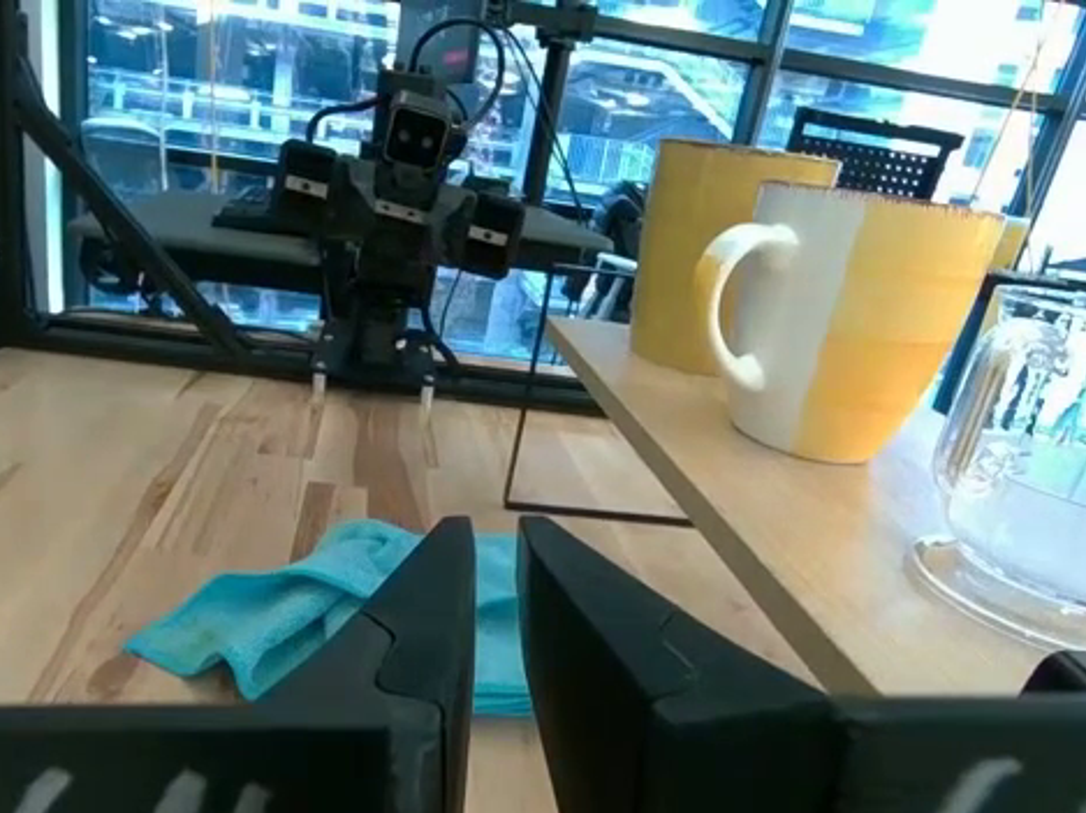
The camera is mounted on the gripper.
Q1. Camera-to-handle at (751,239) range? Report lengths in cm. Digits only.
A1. 27.3

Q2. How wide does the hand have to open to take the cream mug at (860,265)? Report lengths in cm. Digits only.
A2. 9.5

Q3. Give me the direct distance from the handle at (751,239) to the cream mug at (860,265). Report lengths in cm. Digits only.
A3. 3.8

